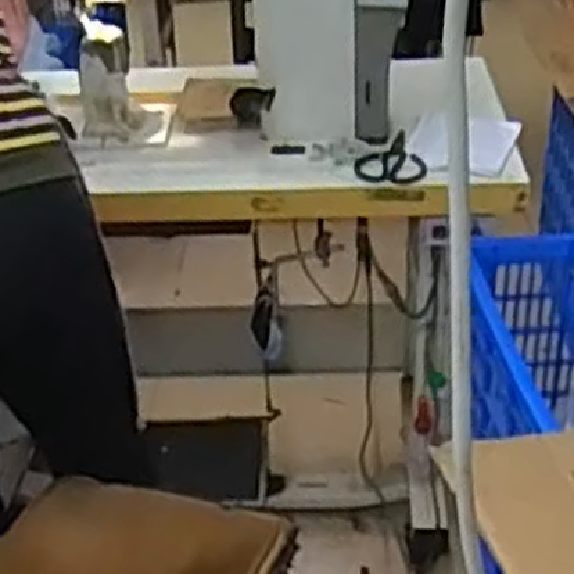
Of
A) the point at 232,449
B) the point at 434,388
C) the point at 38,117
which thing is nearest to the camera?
the point at 38,117

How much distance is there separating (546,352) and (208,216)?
1.790ft

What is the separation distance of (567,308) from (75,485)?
751mm

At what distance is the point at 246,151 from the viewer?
5.527 feet

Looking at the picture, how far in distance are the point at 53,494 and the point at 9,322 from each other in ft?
0.816

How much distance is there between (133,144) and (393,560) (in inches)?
33.33

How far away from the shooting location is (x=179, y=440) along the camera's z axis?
207.5cm

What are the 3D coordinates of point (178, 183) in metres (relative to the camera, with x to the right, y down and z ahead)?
(-0.160, -0.152, 1.573)

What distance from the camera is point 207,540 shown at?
1361 mm

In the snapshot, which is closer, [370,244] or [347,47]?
[347,47]

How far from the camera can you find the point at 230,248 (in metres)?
2.831

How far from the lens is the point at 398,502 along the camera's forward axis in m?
1.929

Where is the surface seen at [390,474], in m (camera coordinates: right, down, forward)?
(0.192, 0.350, 2.008)

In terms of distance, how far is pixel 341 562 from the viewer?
1905 millimetres

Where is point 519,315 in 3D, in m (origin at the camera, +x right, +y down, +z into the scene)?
(0.341, 0.042, 1.577)

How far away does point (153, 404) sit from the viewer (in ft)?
6.921

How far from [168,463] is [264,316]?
504mm

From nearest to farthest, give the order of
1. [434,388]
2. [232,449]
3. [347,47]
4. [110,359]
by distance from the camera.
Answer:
[110,359], [347,47], [434,388], [232,449]

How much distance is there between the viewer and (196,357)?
2210 mm

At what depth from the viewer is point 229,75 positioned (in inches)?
68.85

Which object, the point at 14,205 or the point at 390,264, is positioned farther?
the point at 390,264

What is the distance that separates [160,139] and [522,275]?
60.5 centimetres

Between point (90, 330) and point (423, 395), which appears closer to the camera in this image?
point (90, 330)
